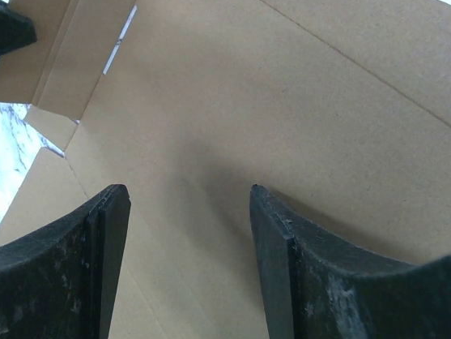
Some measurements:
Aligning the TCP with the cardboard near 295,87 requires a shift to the right.
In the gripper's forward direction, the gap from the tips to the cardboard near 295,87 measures 1.3 in.
